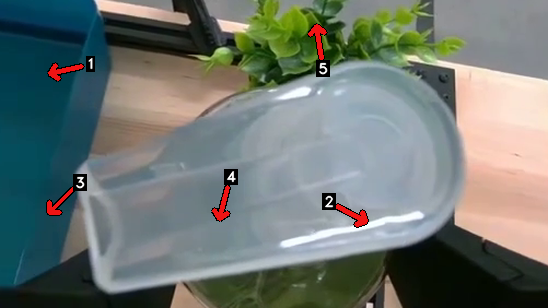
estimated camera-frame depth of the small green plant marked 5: 15.4 cm.
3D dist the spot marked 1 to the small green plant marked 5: 23.5 cm.
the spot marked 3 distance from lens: 21.9 cm.
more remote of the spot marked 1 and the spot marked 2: The spot marked 1.
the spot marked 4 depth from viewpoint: 6.6 cm.
